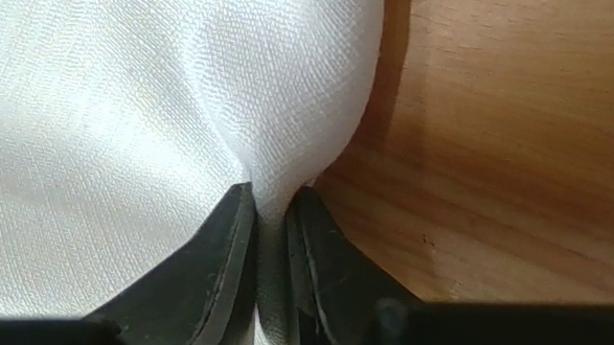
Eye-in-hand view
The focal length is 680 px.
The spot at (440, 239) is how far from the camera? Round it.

0.14 meters

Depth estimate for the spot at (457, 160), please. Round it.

0.13 meters

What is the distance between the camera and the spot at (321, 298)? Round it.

0.09 meters

